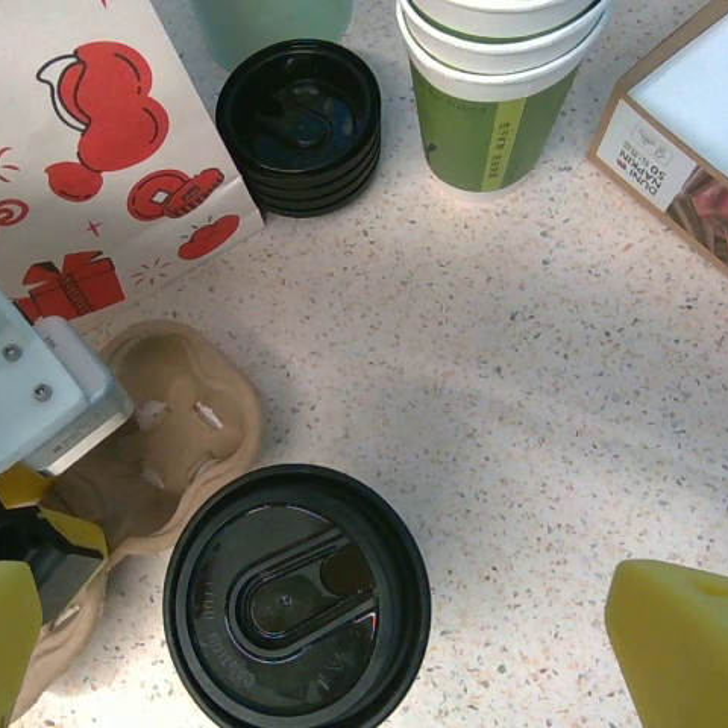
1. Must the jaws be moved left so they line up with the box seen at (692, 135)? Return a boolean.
False
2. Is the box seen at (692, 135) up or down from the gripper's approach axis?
Up
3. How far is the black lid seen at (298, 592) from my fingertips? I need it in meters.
Roughly 0.097 m
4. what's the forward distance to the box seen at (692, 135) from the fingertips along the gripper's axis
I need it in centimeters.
Roughly 24.9 cm
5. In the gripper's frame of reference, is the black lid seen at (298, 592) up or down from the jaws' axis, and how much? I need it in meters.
0.071 m down
